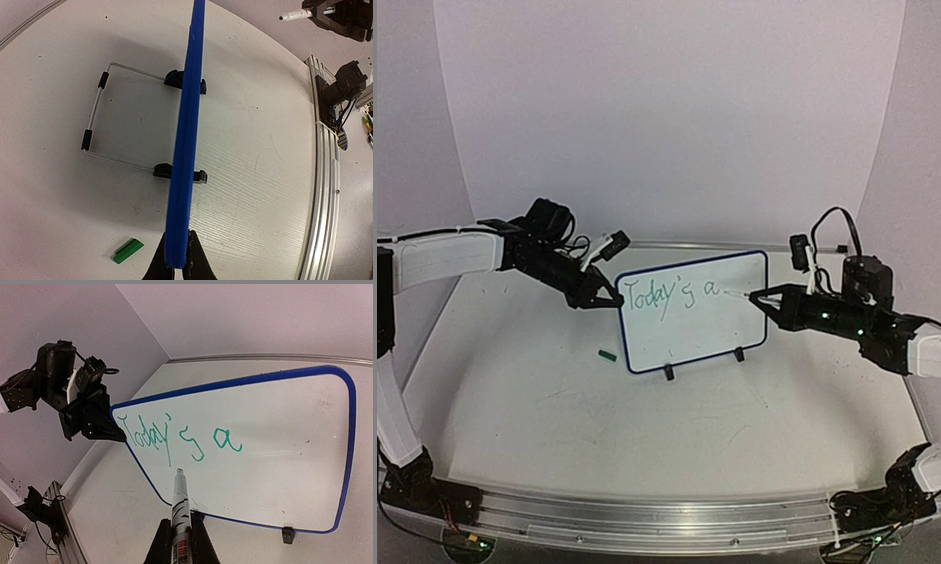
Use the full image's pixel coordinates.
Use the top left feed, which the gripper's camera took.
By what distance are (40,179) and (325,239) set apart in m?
0.519

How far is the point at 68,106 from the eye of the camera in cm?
26.2

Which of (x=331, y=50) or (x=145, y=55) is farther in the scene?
(x=331, y=50)

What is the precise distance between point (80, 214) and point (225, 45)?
1.475ft

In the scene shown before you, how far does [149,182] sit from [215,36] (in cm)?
37.5

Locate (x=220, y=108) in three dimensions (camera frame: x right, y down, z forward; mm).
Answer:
(69, -51, 348)

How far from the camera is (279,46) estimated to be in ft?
1.767

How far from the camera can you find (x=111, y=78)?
30.3 centimetres

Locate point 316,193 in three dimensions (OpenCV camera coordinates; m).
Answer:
(0.287, 0.122, 0.341)

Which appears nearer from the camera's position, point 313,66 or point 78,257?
point 78,257

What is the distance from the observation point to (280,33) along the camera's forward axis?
54.7 cm

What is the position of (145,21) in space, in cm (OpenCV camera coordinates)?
(-8.0, -25.4, 38.5)

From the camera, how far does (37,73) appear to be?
0.865 ft

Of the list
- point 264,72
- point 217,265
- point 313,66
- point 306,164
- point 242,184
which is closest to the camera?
point 217,265

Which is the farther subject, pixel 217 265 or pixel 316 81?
pixel 316 81

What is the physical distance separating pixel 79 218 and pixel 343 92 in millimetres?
631

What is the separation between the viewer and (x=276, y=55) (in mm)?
504

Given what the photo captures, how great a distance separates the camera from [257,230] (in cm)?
27.7

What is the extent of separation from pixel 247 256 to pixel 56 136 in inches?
13.09

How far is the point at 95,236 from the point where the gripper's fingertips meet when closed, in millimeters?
173

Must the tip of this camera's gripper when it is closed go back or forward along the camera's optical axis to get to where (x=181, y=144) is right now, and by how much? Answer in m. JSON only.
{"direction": "back", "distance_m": 0.037}

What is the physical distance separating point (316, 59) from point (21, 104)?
843mm

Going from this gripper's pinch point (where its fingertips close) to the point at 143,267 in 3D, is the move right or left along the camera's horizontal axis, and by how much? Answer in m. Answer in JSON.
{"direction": "left", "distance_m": 0.048}

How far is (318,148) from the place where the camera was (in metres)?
0.401

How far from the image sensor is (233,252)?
25.2 centimetres

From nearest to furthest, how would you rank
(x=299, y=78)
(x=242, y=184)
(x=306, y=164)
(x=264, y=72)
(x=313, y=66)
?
1. (x=242, y=184)
2. (x=306, y=164)
3. (x=264, y=72)
4. (x=299, y=78)
5. (x=313, y=66)

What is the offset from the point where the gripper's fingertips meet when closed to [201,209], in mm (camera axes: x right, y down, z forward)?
(27, 51, 172)
